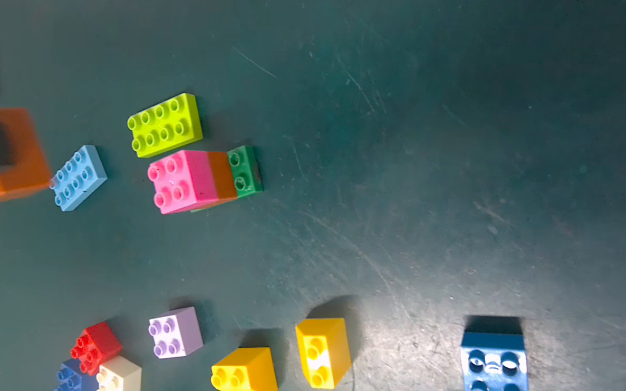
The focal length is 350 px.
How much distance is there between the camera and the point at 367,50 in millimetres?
220

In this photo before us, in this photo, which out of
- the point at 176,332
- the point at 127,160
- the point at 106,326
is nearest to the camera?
the point at 176,332

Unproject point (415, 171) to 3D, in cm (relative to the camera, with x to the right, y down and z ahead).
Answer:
(6.1, -1.2, 20.9)

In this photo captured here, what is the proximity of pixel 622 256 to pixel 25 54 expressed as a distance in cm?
52.1

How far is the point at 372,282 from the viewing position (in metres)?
0.224

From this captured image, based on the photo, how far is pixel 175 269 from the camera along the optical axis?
0.999 feet

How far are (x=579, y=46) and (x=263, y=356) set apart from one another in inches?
10.12

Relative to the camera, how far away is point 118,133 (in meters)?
0.328

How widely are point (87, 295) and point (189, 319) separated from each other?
0.480 ft

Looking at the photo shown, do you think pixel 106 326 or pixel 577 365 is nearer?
pixel 577 365

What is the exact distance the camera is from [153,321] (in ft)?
0.952

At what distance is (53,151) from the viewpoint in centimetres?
37.4

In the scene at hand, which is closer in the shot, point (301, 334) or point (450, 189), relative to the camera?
point (450, 189)

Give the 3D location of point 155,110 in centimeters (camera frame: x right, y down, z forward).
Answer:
(-12.0, -5.9, 28.5)

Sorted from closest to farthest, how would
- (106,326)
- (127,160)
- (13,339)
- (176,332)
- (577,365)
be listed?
(577,365), (176,332), (127,160), (106,326), (13,339)

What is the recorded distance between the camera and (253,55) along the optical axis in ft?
0.848

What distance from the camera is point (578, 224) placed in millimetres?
173

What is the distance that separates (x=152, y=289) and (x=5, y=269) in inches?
9.76

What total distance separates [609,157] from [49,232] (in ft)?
1.566

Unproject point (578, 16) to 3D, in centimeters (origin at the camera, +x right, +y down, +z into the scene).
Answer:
(12.9, -8.0, 17.2)

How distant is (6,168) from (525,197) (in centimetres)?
22.6

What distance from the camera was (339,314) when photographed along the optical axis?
235mm
